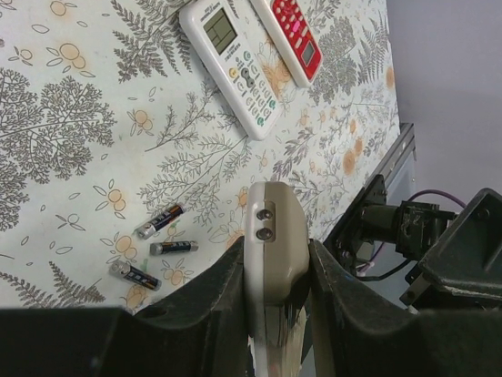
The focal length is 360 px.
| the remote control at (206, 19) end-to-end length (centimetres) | 12.8 |
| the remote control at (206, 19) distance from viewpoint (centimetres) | 27.5 |
